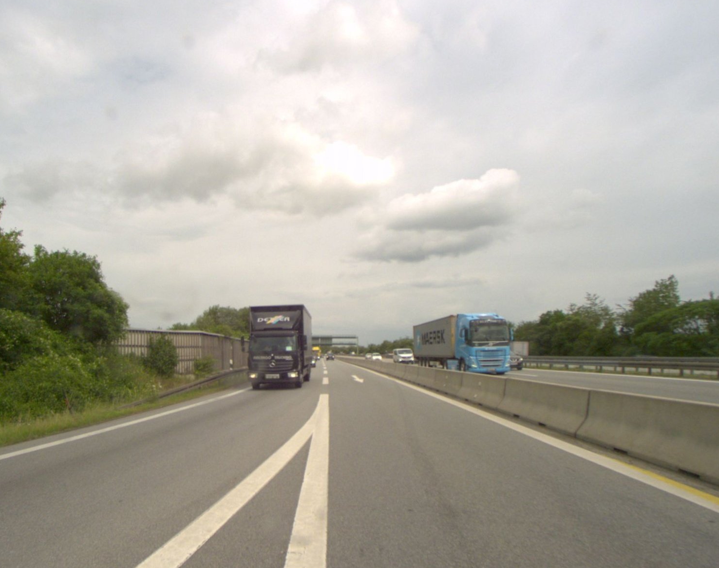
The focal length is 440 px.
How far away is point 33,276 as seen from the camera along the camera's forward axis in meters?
15.2

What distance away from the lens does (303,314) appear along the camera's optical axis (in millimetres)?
20863

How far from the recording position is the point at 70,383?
12566 mm

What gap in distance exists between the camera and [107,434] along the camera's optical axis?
8.57 m

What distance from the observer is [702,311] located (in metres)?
59.0

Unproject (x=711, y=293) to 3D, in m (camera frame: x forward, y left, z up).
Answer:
(70.84, -46.59, -2.27)

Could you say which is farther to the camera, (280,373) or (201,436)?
(280,373)

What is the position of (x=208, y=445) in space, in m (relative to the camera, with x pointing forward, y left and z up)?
(7.54, 2.84, -2.97)

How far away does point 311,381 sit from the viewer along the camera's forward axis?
24.4 meters

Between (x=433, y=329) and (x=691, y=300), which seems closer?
(x=433, y=329)

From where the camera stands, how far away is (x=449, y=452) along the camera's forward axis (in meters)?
7.05

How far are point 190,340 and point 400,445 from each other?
1993cm

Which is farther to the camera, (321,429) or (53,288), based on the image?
(53,288)

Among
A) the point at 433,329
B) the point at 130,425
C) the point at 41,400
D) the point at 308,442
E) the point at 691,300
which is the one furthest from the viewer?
the point at 691,300

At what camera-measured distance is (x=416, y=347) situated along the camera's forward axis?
42.3 metres

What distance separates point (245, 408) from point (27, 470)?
24.3ft

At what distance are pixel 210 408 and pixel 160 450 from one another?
594 centimetres

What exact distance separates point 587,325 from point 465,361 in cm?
6737

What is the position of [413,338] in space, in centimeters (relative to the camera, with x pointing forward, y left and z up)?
(4362, -465, -538)

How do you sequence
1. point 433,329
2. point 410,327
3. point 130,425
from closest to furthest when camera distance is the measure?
point 130,425 < point 433,329 < point 410,327

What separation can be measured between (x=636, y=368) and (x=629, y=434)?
876 inches

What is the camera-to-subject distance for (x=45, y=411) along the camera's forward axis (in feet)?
37.5

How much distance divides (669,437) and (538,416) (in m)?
3.42
